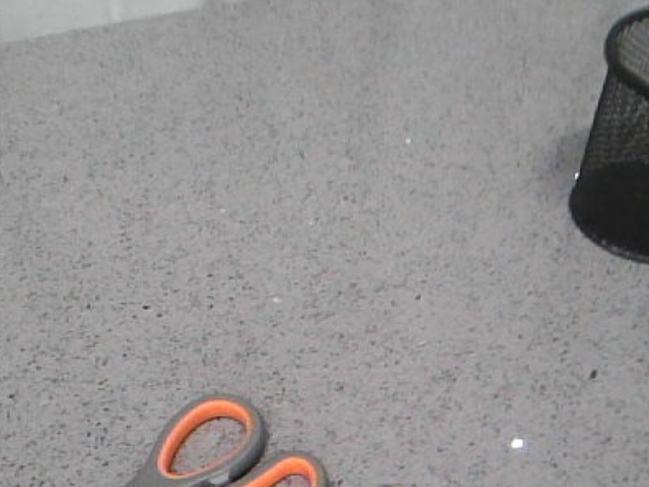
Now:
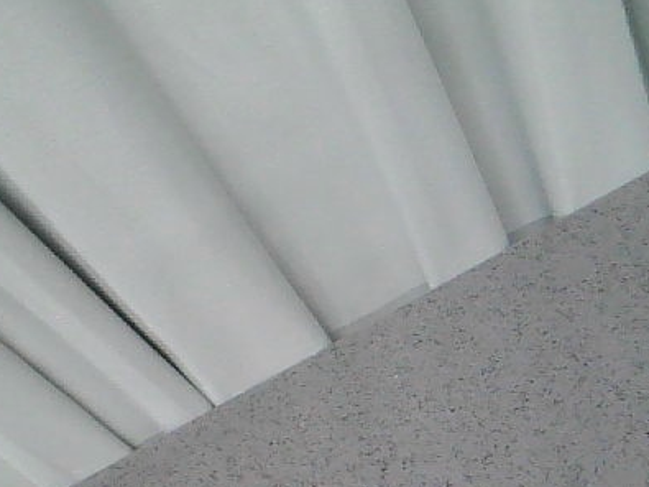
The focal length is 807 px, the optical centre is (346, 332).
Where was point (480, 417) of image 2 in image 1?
[124, 130]
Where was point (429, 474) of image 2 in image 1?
[49, 169]
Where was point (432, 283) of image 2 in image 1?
[113, 12]
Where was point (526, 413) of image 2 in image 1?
[174, 135]
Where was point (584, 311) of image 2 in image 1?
[262, 66]
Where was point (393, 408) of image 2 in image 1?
[28, 109]
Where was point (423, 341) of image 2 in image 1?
[85, 60]
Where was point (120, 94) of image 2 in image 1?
out of view
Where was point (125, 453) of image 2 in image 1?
out of view
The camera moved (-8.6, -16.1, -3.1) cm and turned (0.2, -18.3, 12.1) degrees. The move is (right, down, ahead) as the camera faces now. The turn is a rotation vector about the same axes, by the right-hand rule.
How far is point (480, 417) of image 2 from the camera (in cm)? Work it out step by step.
Match in image 1: (124, 130)
Lens distortion: small
Corrected for the turn = (124, 130) rotated by (-0.2, 18.3, -12.1) degrees = (350, 164)
Disparity in y = 164 - 417 = -253 px
Pixels from centre = 164 - 332 = -168 px
Depth = (focal length * move down - pixels from centre * move ahead) / disparity = (807 * (-16.1) - (-168) * (-3.1)) / (-253) = (-12992.7 - 520.8) / (-253) = -13513.5 / (-253) = 53.4 cm
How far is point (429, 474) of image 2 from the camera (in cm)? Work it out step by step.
Match in image 1: (49, 169)
Lens distortion: small
Corrected for the turn = (49, 169) rotated by (-0.2, 18.3, -12.1) degrees = (293, 218)
Disparity in y = 218 - 474 = -256 px
Pixels from centre = 218 - 332 = -114 px
Depth = (focal length * move down - pixels from centre * move ahead) / disparity = (807 * (-16.1) - (-114) * (-3.1)) / (-256) = (-12992.7 - 353.4) / (-256) = -13346.1 / (-256) = 52.1 cm
